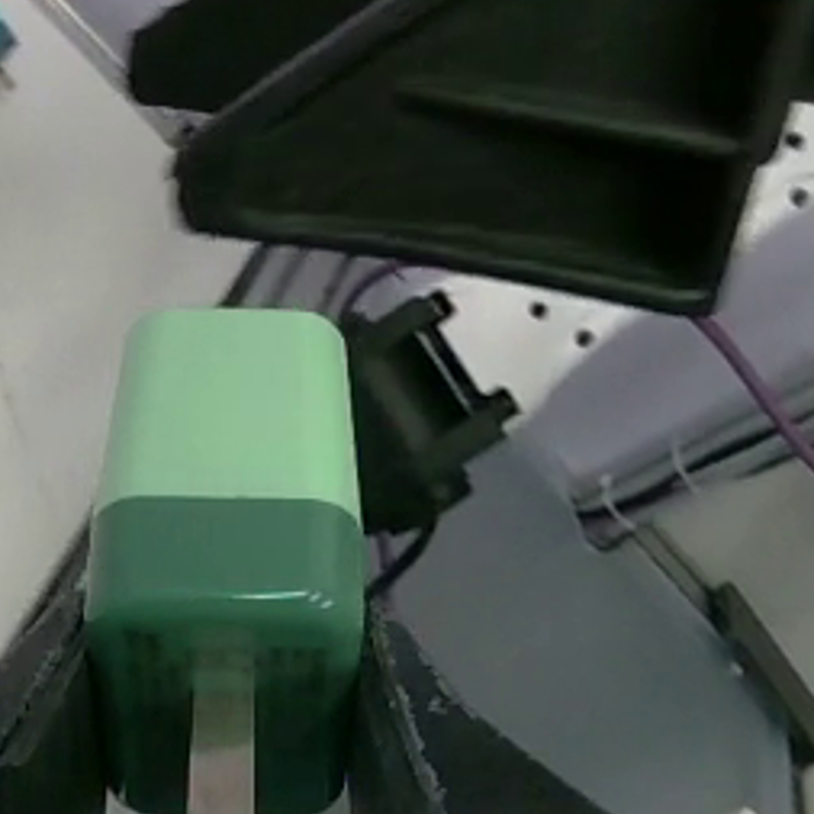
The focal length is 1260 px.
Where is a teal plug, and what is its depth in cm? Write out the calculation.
Location: (223, 577)
Endpoints: (88, 606), (361, 606)
Size in the image = 361 - 88 = 273 px
Actual size ≈ 2.6 cm
Depth = focal length * actual size / size in the image = 1260 * 2.6 / 273 = 12.0 cm
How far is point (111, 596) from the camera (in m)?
0.121
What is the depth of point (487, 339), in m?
0.497
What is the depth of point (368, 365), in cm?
49.5
